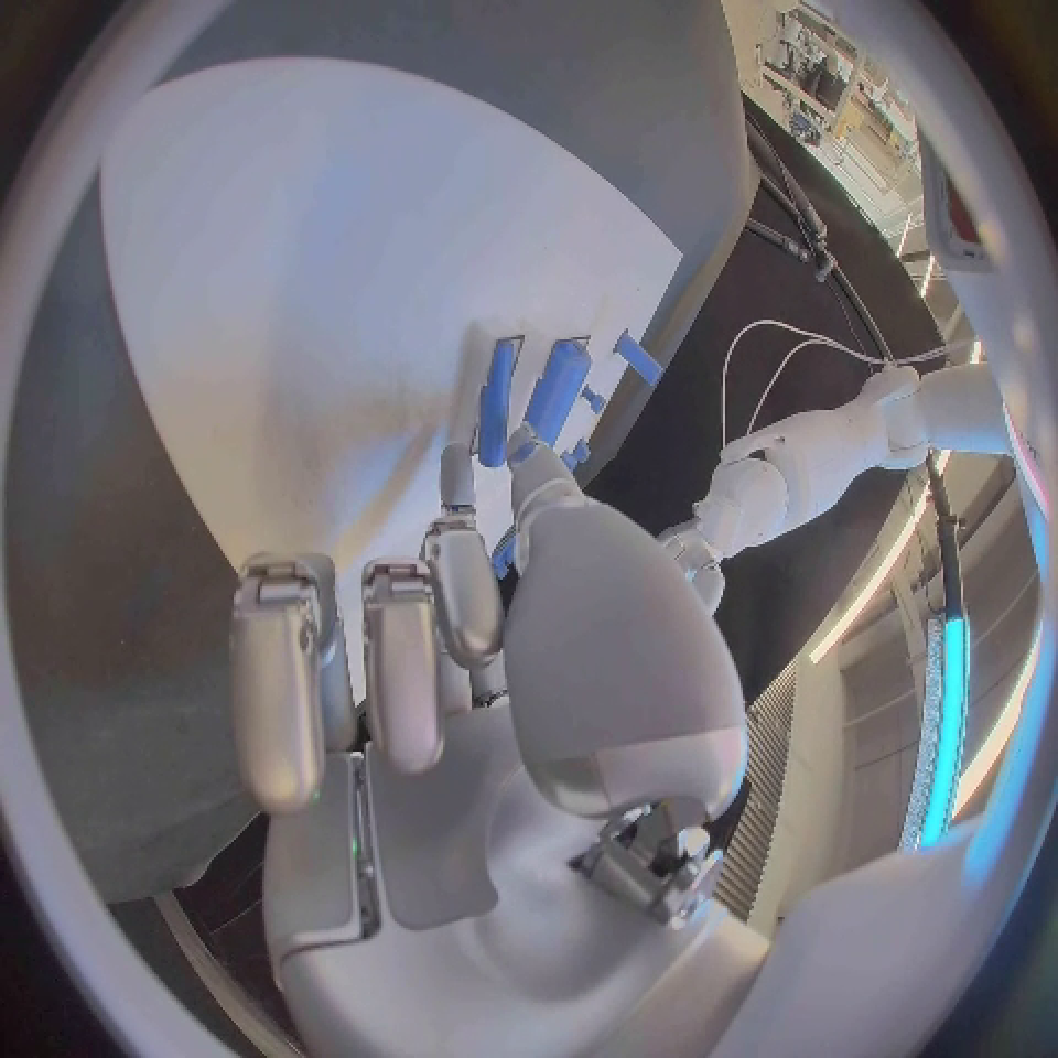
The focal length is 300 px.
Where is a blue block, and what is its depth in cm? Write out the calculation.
Pixel: (563, 375)
Edges: (537, 381), (573, 398)
Size in the image = sqrt((573 - 537)^2 + (398 - 381)^2) = 40 px
Real size ≈ 2.0 cm
Distance from the camera = focal length * real size / size in the image = 300 * 2.0 / 40 = 15.0 cm
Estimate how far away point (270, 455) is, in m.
0.071
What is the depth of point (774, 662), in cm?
85.8
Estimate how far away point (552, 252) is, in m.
0.111
